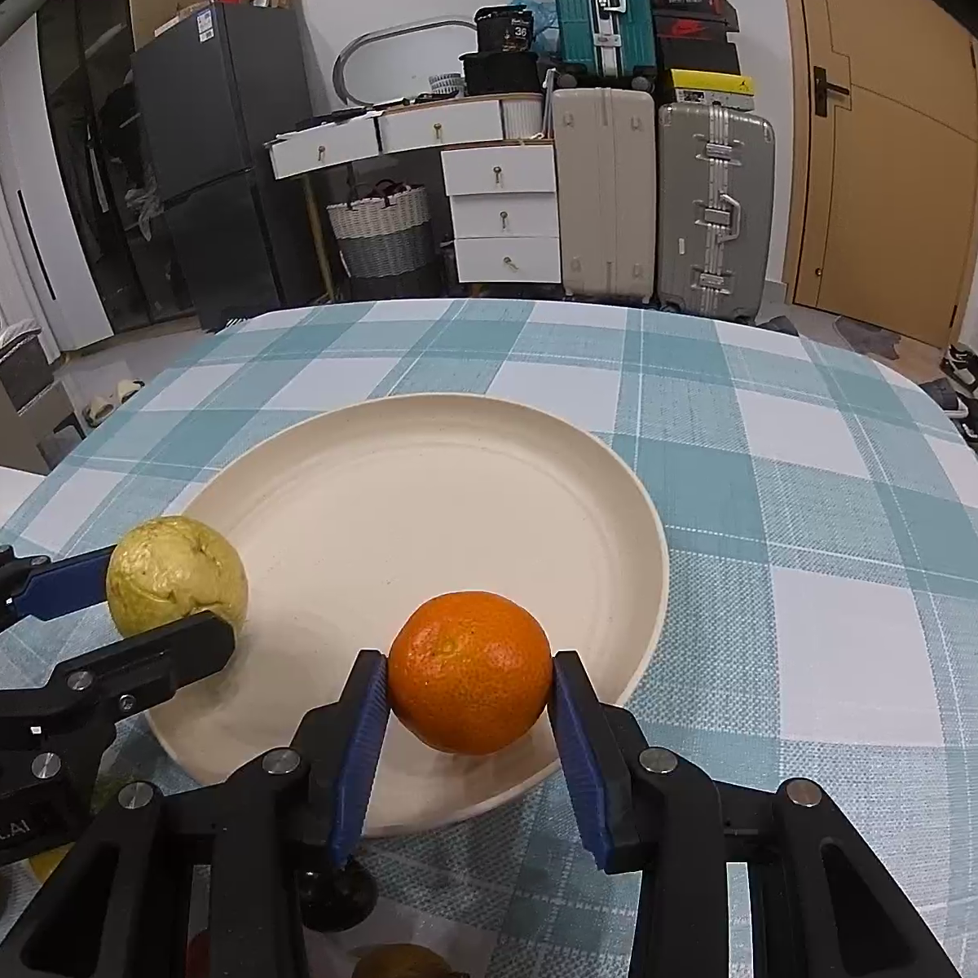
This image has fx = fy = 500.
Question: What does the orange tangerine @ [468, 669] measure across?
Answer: 3.7 cm.

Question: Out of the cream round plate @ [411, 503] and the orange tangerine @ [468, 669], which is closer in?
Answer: The orange tangerine.

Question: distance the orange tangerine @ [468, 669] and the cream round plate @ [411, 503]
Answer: 12.0 cm.

